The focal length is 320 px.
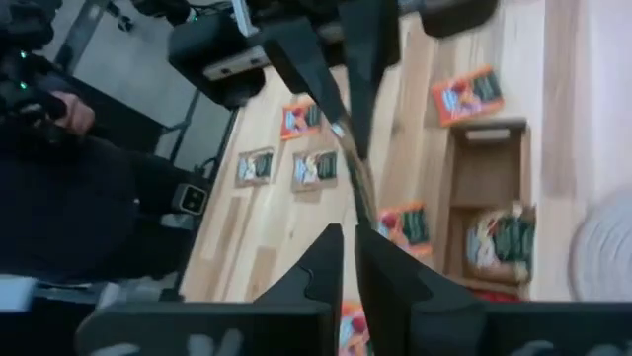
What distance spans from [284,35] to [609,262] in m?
0.331

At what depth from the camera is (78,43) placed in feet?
9.988

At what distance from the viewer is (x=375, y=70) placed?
0.169 metres

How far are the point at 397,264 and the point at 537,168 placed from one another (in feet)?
1.128

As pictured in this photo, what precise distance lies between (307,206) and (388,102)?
19.1cm

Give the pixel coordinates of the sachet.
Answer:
(357, 178)

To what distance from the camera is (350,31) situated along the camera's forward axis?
0.163 m

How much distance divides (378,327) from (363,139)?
99mm

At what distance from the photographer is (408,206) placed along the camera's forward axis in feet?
1.281

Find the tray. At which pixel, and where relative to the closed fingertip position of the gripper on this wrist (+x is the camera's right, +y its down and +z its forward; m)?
[486,176], offset (0.181, -0.023, 0.250)

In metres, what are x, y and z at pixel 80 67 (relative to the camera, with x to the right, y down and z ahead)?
(-2.165, -1.032, 2.902)

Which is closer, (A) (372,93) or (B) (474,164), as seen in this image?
(A) (372,93)

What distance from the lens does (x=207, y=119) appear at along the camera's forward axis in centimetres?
212.0

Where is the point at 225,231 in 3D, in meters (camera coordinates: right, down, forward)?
(-0.150, 0.085, 0.527)

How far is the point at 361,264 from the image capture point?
9.1 cm

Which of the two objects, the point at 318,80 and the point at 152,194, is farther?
the point at 152,194

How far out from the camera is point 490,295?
27.4 centimetres

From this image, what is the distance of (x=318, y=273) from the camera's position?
70mm

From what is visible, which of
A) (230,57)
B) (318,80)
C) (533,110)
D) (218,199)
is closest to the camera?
(318,80)
